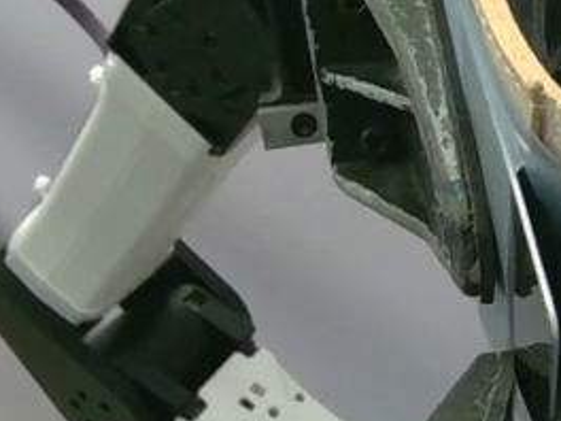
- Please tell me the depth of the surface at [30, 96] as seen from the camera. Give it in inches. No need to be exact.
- 30 inches
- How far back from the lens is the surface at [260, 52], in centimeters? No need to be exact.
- 31 centimeters
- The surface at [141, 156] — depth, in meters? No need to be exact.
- 0.38 meters
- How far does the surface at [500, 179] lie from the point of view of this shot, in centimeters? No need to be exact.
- 12 centimeters
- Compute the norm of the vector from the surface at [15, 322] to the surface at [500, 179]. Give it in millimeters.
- 373 millimeters
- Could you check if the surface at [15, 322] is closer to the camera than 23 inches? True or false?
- True
